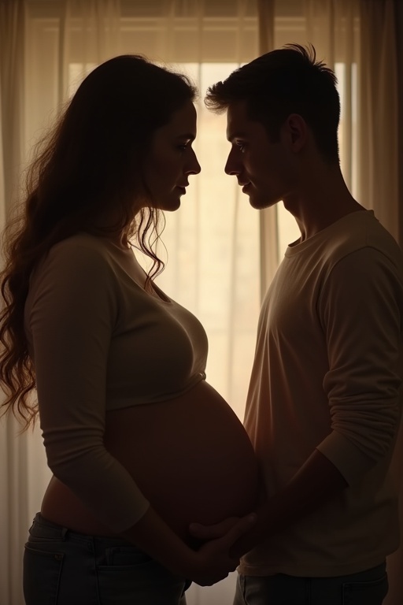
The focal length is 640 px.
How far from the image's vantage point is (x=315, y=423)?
49.8 inches

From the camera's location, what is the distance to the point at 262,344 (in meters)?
1.44

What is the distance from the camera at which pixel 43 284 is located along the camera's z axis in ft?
3.46

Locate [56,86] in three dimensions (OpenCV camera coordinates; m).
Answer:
(-0.57, -0.85, 2.51)

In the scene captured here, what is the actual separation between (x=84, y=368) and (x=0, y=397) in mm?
1618

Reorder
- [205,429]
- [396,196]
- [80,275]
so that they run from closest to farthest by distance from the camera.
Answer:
[80,275] < [205,429] < [396,196]

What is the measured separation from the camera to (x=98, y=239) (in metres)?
1.17

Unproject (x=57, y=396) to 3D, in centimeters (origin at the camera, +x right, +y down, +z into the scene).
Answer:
(-23, 15, 102)

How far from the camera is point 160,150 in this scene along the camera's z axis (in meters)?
1.24

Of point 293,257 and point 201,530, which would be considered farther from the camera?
point 293,257

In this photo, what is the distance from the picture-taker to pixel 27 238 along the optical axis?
1.19 metres

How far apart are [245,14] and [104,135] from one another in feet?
5.05

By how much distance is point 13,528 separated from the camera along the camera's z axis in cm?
248

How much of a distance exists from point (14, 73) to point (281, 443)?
188cm

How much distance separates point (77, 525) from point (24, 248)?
1.68 feet

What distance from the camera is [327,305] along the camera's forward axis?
1.20 meters

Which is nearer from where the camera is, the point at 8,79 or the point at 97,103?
the point at 97,103

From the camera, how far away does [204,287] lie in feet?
8.25

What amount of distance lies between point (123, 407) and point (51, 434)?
15 centimetres

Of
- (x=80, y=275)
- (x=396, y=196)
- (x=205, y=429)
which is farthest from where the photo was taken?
(x=396, y=196)

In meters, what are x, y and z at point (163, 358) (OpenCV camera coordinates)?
(-0.07, 0.10, 1.13)

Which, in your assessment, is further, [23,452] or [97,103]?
[23,452]

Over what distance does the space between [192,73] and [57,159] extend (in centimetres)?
143
